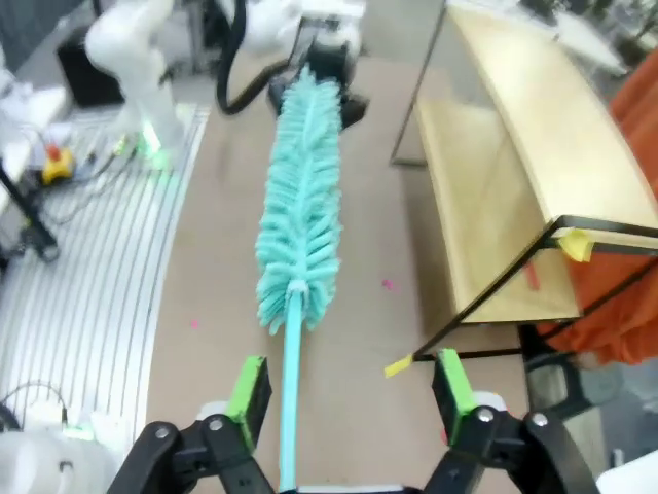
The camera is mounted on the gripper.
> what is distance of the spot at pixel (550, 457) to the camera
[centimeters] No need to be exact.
7 centimeters
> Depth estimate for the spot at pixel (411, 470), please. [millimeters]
444 millimeters
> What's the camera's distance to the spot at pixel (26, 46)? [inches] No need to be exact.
70 inches
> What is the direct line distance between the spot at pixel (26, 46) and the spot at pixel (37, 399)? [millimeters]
2673 millimeters
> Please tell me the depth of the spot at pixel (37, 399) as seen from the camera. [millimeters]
569 millimeters
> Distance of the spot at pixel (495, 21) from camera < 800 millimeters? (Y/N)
Y
